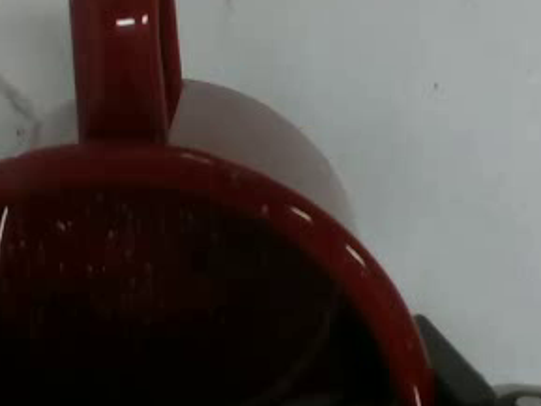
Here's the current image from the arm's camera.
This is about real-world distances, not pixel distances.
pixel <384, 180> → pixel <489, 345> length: 51 mm.
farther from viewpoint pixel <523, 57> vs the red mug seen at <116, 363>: Pixel <523, 57>.
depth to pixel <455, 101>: 293 mm.
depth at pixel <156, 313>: 234 mm.
